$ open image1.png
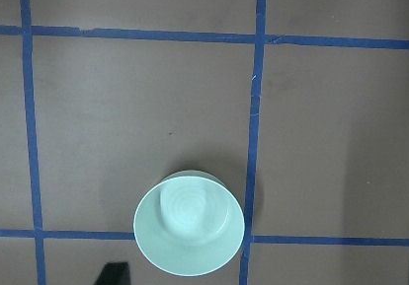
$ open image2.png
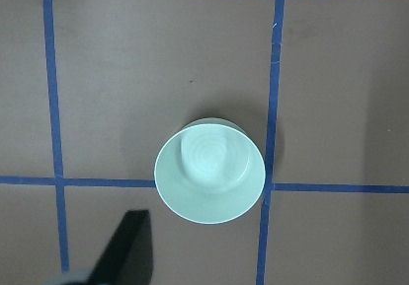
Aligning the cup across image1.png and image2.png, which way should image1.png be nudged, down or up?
Up
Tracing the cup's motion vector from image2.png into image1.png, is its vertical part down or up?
Down
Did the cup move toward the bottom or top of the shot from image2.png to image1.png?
Bottom
